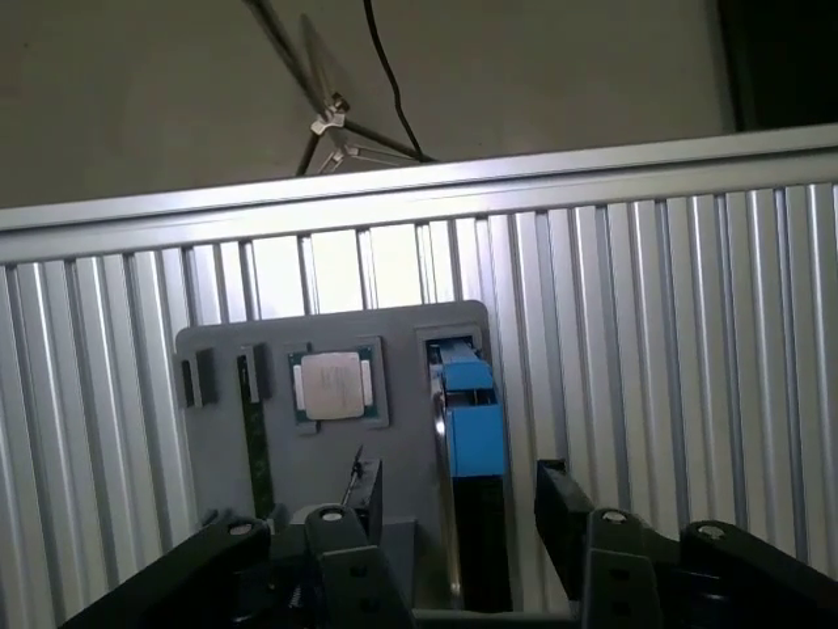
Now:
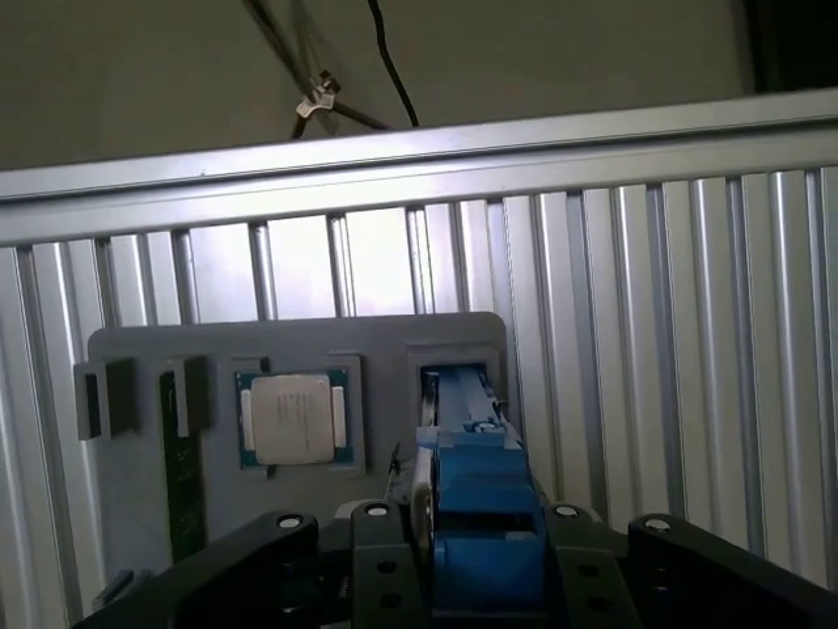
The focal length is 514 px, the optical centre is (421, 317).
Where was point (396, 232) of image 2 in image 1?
[408, 241]
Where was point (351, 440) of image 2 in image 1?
[376, 400]
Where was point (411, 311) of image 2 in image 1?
[419, 301]
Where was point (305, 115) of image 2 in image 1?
[319, 132]
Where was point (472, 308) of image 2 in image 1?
[464, 297]
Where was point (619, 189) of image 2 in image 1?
[576, 208]
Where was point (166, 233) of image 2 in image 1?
[235, 243]
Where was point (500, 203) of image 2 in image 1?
[486, 220]
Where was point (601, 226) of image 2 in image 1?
[563, 236]
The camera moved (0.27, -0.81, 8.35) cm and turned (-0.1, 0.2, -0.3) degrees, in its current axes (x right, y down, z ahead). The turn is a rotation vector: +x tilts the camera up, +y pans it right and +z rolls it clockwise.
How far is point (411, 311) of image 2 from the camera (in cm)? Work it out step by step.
Same point in image 1: (419, 301)
Lens distortion: small
Without the rotation = (419, 301) rotated by (0.1, -0.2, 0.3) degrees = (417, 300)
Disparity in y = 300 − 311 = -11 px
Pixels from centre = 300 − 317 = -17 px
Depth = (focal length × move down − pixels from centre × move ahead) ÷ disparity = (514 × (-0.81) − (-17) × 8.35) ÷ (-11) = (-416.34 − (-141.95)) ÷ (-11) = -274.39 ÷ (-11) = 24.9 cm
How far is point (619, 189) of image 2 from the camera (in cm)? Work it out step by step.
Same point in image 1: (576, 208)
Lens distortion: small
Without the rotation = (576, 208) rotated by (0.1, -0.2, 0.3) degrees = (575, 208)
Disparity in x = 575 − 619 = -44 px
Pixels from centre = 575 − 421 = 154 px
Depth = (focal length × move right − pixels from centre × move ahead) ÷ disparity = (514 × 0.27 − 154 × 8.35) ÷ (-44) = (138.78 − 1285.9) ÷ (-44) = -1147.12 ÷ (-44) = 26.1 cm
